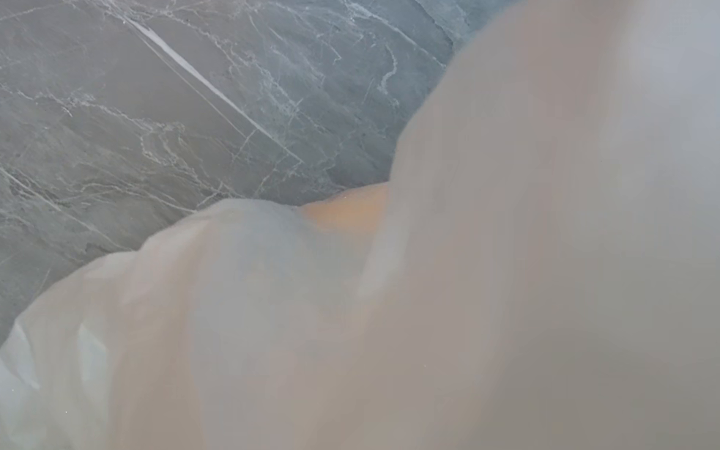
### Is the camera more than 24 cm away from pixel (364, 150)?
yes

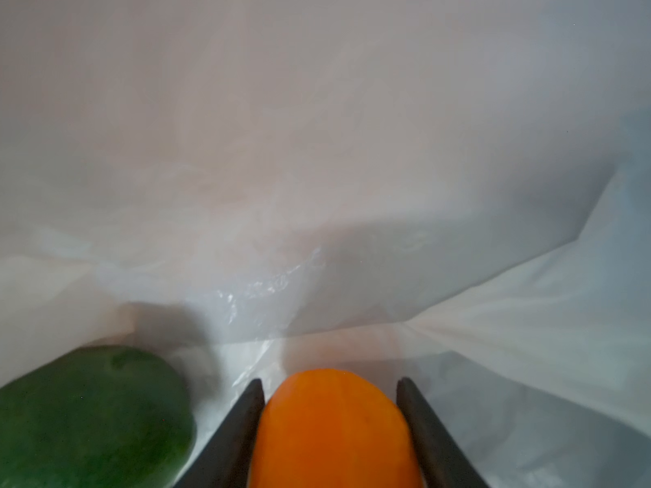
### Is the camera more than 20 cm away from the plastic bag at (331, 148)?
no

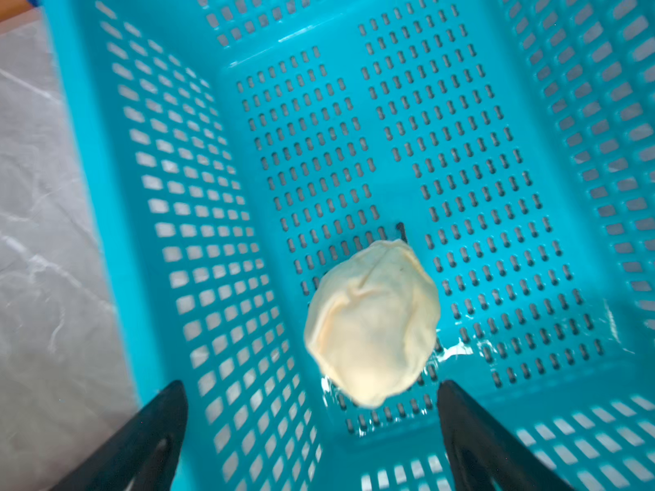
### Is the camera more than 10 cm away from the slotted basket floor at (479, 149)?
yes

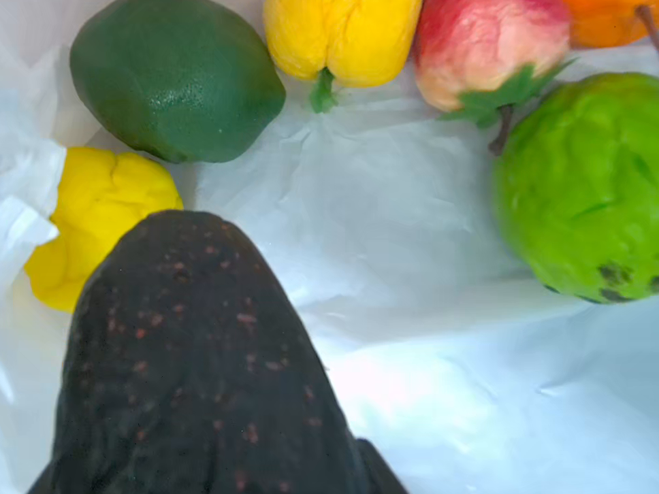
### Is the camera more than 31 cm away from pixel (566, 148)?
no

